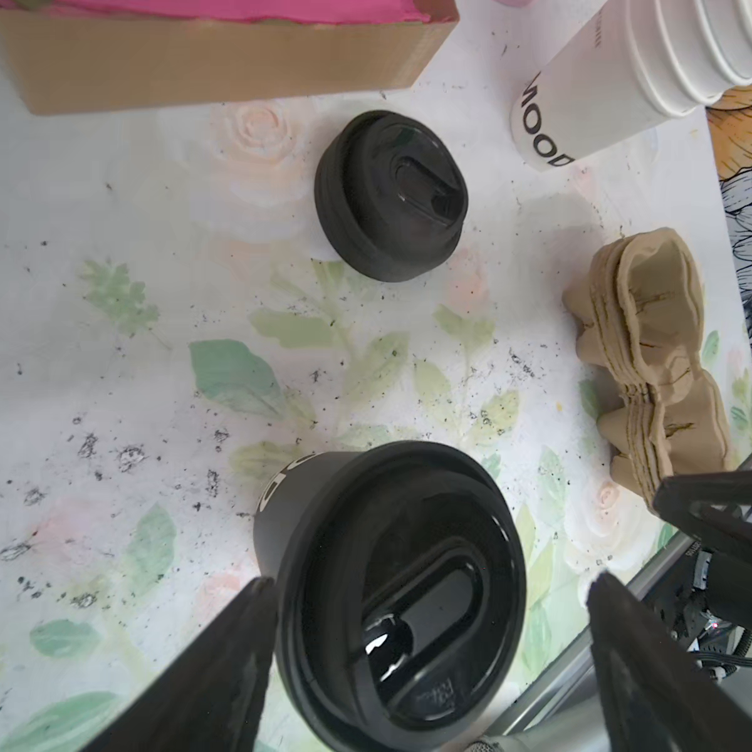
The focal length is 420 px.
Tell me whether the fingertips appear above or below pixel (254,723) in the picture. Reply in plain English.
The fingertips appear above pixel (254,723) in the picture.

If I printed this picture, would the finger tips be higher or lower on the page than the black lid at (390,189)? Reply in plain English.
In the picture, the finger tips appear lower than the black lid at (390,189).

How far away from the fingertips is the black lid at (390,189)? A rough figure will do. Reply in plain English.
Straight-line range from the fingertips to the black lid at (390,189): 8 inches.

